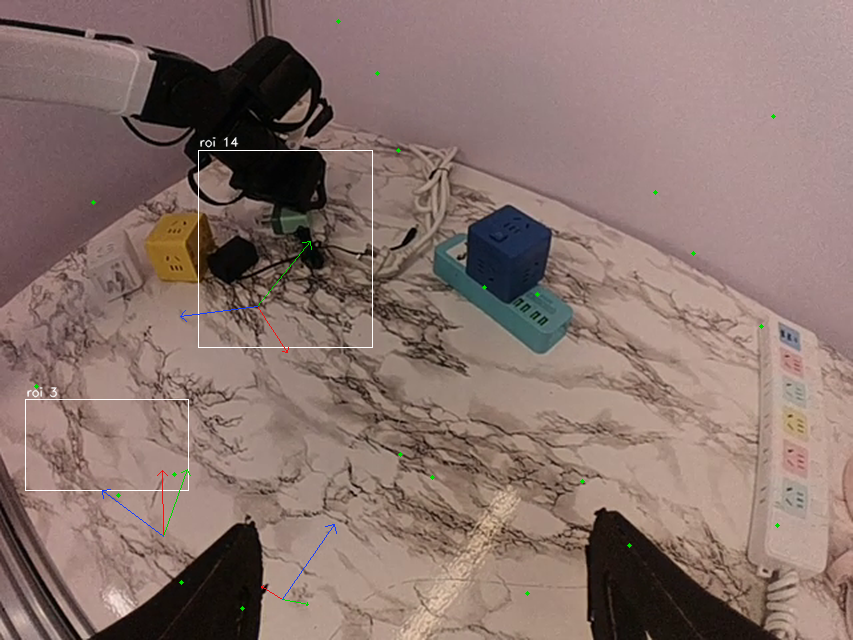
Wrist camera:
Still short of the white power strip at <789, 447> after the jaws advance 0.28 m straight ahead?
nope

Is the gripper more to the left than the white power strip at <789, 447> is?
yep

